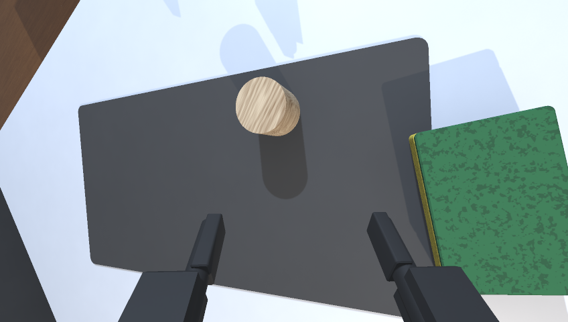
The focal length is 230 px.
Say which is more distant from the camera: the cylinder at (266, 107) or pixel (181, 1). Pixel (181, 1).
Say which is more distant from the camera: pixel (211, 194) or the sponge at (498, 200). Pixel (211, 194).
Say which is more distant from the camera: pixel (190, 92) or pixel (418, 140). Pixel (190, 92).
Say which is more distant from the camera: pixel (216, 23) or pixel (534, 128). Pixel (216, 23).
